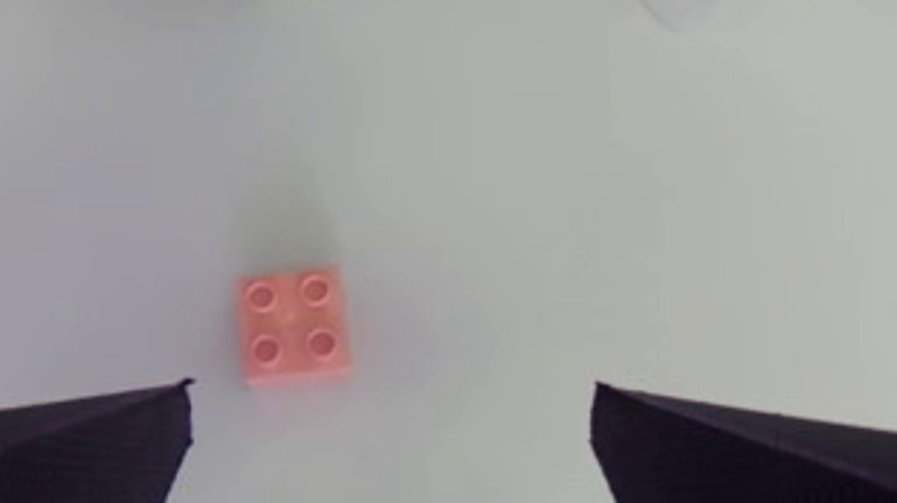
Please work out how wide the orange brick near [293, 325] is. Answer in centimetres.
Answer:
Maybe 3.2 cm.
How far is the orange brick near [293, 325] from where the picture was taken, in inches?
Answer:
7.4 in or so.
